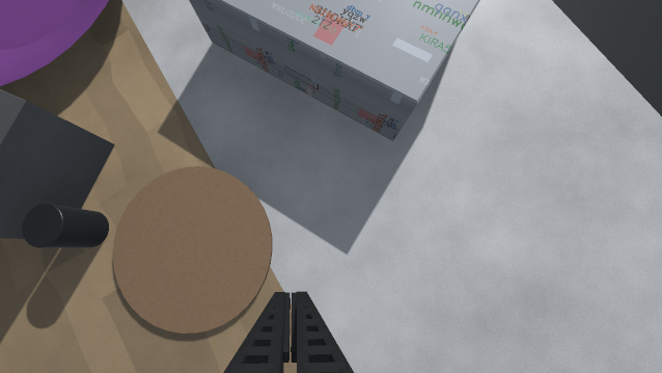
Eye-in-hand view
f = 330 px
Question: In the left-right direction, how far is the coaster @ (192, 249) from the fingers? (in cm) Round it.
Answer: About 6 centimetres left, I think.

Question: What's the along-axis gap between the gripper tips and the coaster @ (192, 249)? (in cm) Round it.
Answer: Close to 5 centimetres.

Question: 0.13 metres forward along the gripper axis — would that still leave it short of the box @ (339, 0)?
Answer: no

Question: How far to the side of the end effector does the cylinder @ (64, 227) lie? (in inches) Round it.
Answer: It comes to 4 inches left.

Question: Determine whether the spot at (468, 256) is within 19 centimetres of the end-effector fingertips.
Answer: yes

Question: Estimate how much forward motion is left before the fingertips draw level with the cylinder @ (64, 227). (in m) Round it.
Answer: 0.03 metres along the approach axis.

